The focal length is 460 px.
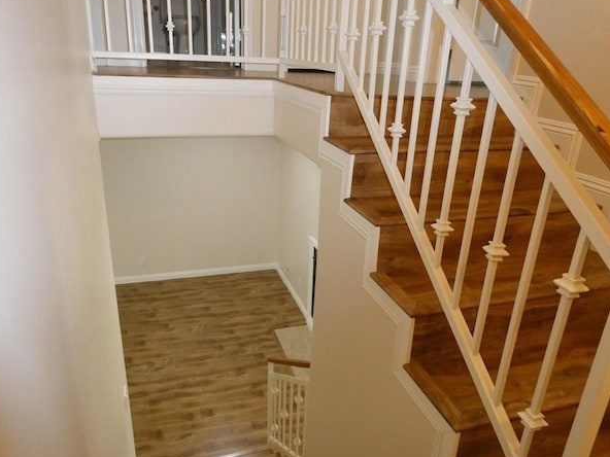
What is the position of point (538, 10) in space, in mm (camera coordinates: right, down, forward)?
(1302, -1216, 2568)

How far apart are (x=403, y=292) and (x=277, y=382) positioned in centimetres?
251

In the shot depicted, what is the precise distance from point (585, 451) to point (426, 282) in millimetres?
845

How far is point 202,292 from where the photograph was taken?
21.8 ft

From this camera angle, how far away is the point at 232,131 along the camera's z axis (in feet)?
9.57

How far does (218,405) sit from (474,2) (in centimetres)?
423

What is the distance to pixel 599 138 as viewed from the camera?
938mm

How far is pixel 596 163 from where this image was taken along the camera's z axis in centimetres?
227

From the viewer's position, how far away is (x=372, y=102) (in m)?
1.96

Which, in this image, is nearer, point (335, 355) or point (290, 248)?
point (335, 355)

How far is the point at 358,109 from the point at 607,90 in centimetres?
118

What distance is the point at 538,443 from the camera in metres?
1.49

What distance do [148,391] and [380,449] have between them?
141 inches

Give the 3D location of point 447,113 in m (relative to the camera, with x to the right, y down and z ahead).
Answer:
(0.69, -0.56, 2.23)

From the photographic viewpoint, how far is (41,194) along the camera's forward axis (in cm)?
110

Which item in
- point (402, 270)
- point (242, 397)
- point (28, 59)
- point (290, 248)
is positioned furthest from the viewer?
point (290, 248)

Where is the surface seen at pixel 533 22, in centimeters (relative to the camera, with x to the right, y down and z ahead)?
(129, -117, 261)

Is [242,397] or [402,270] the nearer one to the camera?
[402,270]

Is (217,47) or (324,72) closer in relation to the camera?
(324,72)

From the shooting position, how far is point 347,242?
6.67ft

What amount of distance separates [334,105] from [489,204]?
0.83 metres

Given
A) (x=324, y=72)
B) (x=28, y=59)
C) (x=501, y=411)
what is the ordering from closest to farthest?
1. (x=28, y=59)
2. (x=501, y=411)
3. (x=324, y=72)

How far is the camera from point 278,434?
4.07 metres
